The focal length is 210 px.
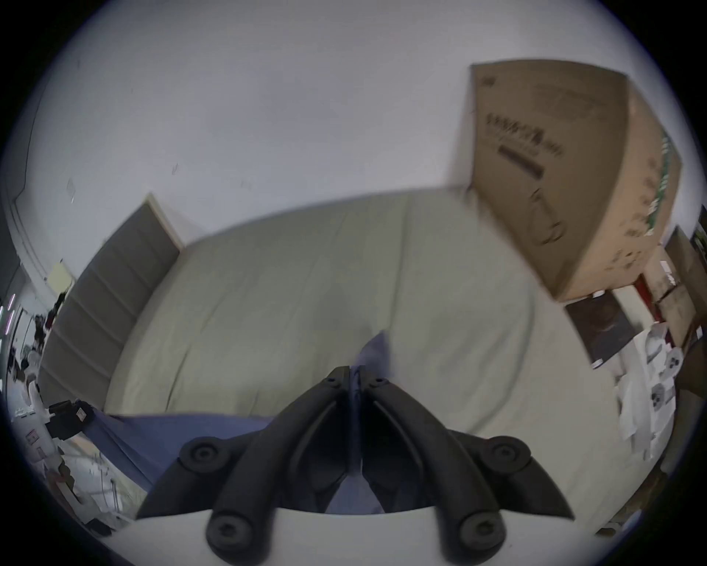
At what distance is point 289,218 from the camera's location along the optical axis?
0.77m

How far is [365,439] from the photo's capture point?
82 mm

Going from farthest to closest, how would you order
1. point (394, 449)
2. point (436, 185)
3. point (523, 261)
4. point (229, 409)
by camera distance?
1. point (436, 185)
2. point (523, 261)
3. point (229, 409)
4. point (394, 449)

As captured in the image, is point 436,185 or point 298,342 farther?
point 436,185

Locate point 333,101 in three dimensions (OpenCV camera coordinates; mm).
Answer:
(-67, -608, 527)

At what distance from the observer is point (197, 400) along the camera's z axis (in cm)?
33.6

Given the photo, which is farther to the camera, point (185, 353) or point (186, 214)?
point (186, 214)

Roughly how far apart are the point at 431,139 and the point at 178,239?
1342 millimetres

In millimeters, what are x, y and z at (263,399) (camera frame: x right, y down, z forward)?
(-167, 217, 328)

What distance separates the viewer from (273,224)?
774 millimetres

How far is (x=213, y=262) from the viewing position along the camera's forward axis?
2.295ft

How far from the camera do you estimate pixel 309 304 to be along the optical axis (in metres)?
0.46

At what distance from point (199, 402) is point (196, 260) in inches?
26.28

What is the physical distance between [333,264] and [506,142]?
1.994 ft

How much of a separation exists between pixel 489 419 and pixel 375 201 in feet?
2.35

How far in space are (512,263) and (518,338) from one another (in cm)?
20.7

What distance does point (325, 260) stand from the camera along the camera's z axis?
55.0 centimetres

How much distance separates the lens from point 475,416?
24.5 centimetres

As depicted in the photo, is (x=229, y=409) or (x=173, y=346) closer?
(x=229, y=409)

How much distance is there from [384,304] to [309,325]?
0.16 meters

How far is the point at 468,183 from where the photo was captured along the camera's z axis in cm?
71.9

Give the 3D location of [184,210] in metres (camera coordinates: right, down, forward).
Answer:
(-0.870, -0.372, 0.806)

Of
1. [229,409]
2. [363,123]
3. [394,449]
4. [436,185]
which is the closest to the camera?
[394,449]
